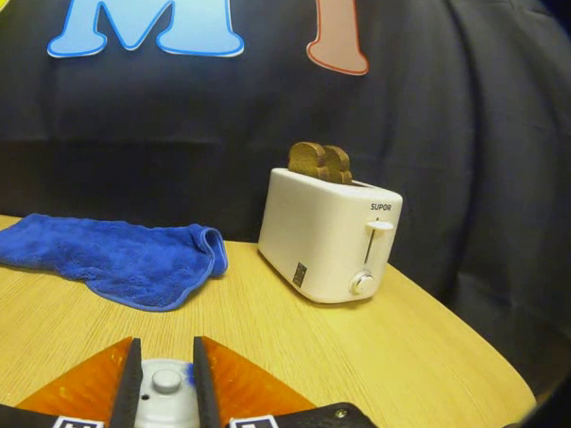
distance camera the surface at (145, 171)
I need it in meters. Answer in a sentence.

The depth of the surface at (145, 171) is 0.460 m.

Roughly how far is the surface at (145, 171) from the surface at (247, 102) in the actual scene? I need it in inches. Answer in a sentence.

Measured in 3D, the distance from the surface at (145, 171) to the surface at (247, 102) is 9.0 in.

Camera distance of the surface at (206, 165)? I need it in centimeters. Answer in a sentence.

The surface at (206, 165) lies at roughly 50.2 cm from the camera.

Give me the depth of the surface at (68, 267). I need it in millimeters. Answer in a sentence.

The surface at (68, 267) has a depth from the camera of 289 mm.

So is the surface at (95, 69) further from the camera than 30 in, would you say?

Nope.

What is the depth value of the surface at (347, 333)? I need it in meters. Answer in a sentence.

Seen from the camera, the surface at (347, 333) lies at a depth of 0.310 m.

